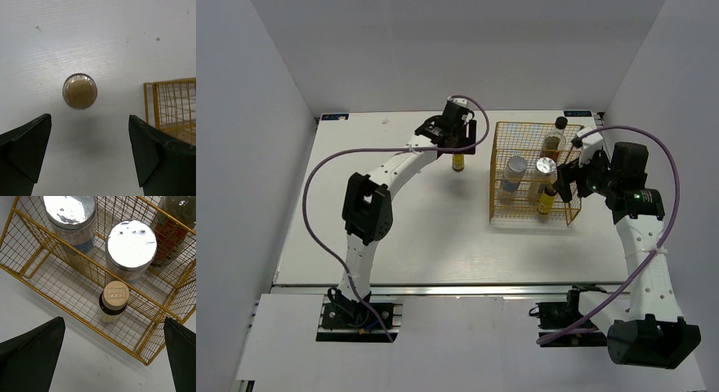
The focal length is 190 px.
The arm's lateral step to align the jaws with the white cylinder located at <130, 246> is 1.5 cm to the right.
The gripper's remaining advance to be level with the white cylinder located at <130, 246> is 9.9 cm.
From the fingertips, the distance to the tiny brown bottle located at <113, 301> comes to 5.2 cm.
